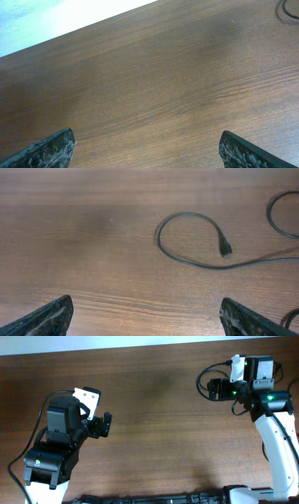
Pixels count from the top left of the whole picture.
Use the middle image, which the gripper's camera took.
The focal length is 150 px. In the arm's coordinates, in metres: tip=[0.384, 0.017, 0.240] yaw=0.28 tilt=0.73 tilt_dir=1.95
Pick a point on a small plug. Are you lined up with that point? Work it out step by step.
Small plug: pixel (225, 249)
Where the gripper would land if it went straight down: (158, 300)
Gap right in the picture: about 0.155 m
Gap up in the picture: about 0.113 m
Picture right, in the arm's axes = (cos(yaw), sin(yaw)) = (cos(0.28), sin(0.28)) = (0.961, 0.276)
Picture up, in the arm's axes = (-sin(yaw), cos(yaw)) = (-0.276, 0.961)
Move = gap right * picture right + gap up * picture up = 0.155 * (0.961, 0.276) + 0.113 * (-0.276, 0.961) = (0.118, 0.151) m
Goal = tip + move = (0.384, 0.017) + (0.118, 0.151) = (0.502, 0.168) m
Length of the move = sqrt(0.118^2 + 0.151^2) = 0.192 m
Lined up (within 0.02 m)? 0.192 >= 0.02, so no
